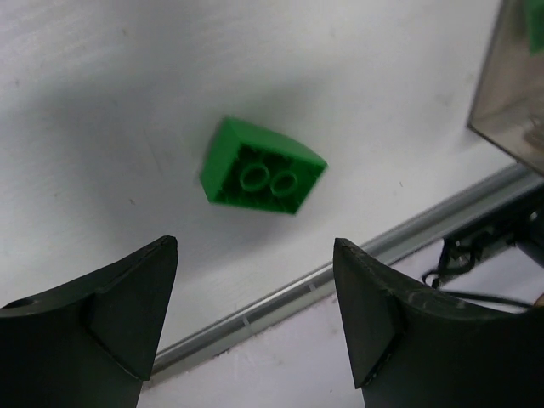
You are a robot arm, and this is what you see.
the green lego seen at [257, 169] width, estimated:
5 centimeters
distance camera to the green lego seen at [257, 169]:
14 centimeters
